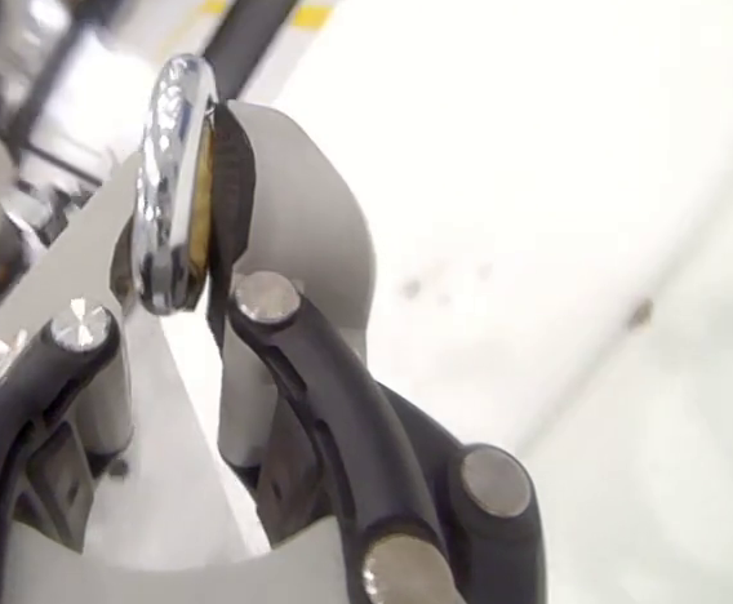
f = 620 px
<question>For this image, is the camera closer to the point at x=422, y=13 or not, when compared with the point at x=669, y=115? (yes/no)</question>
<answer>No.</answer>
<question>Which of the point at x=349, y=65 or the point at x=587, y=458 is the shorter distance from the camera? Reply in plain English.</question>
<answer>Comparing the point at x=349, y=65 and the point at x=587, y=458, the smaller distance from the camera belongs to the point at x=587, y=458.</answer>
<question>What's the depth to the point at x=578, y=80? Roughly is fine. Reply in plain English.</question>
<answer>Along the camera's viewing axis, the point at x=578, y=80 is 351 mm out.</answer>
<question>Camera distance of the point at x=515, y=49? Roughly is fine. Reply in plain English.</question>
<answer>The depth of the point at x=515, y=49 is 392 mm.</answer>
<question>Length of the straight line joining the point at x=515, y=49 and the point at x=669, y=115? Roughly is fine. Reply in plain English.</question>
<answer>The Euclidean distance from the point at x=515, y=49 to the point at x=669, y=115 measures 116 mm.</answer>
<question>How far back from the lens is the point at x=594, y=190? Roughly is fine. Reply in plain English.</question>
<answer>The depth of the point at x=594, y=190 is 327 mm.</answer>
